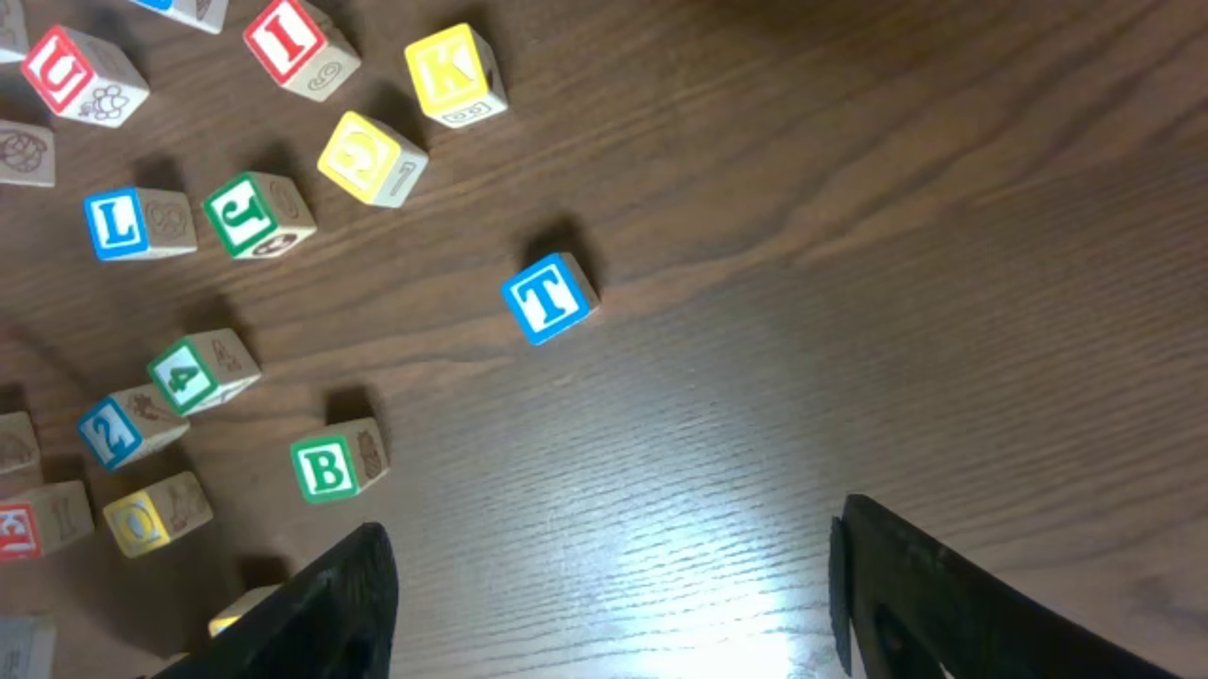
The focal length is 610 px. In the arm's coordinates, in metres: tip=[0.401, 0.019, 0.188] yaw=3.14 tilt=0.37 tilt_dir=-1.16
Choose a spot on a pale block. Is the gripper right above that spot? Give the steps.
Pale block: pixel (161, 512)
Going straight down, the gripper lands at: (664, 373)
Offset right in the picture ≈ -0.252 m
Offset up in the picture ≈ -0.075 m
Picture right, in the arm's axes = (cos(yaw), sin(yaw)) = (cos(3.14), sin(3.14)) = (-1.000, 0.002)
Picture up, in the arm's axes = (-sin(yaw), cos(yaw)) = (-0.002, -1.000)
Move = offset right · picture right + offset up · picture up = -0.252 · (-1.000, 0.002) + (-0.075) · (-0.002, -1.000) = (0.252, 0.074) m
New position = tip + move = (0.401, 0.019) + (0.252, 0.074) = (0.653, 0.093) m
Length of the move = √(0.252² + 0.074²) = 0.263 m
Lined up (within 0.02 m)? 0.263 ≥ 0.02, so no
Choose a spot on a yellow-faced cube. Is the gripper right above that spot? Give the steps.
Yellow-faced cube: pixel (370, 161)
Going straight down, the gripper lands at: (664, 373)
Offset right in the picture ≈ -0.125 m
Offset up in the picture ≈ 0.095 m
Picture right, in the arm's axes = (cos(yaw), sin(yaw)) = (cos(3.14), sin(3.14)) = (-1.000, 0.002)
Picture up, in the arm's axes = (-sin(yaw), cos(yaw)) = (-0.002, -1.000)
Move = offset right · picture right + offset up · picture up = -0.125 · (-1.000, 0.002) + 0.095 · (-0.002, -1.000) = (0.125, -0.095) m
New position = tip + move = (0.401, 0.019) + (0.125, -0.095) = (0.526, -0.076) m
Length of the move = √(0.125² + (-0.095)²) = 0.157 m
Lined up (within 0.02 m)? 0.157 ≥ 0.02, so no
